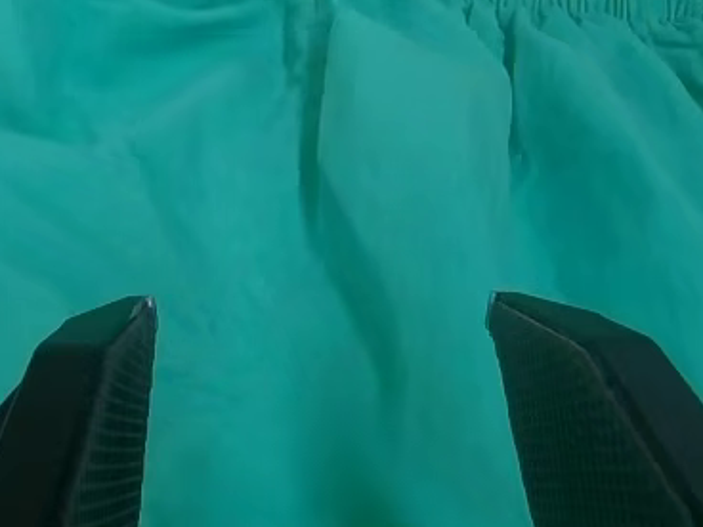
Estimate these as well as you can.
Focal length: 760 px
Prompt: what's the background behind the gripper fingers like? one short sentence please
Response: it's a wrinkled teal-green surface that fills the whole view.

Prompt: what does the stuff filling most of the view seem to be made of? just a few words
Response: thin, wrinkled cloth

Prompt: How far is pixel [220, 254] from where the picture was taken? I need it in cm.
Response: That's 17 cm.

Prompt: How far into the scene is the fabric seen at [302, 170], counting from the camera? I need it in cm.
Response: Maybe 18 cm.

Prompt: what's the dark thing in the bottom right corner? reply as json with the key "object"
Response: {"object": "gripper finger"}

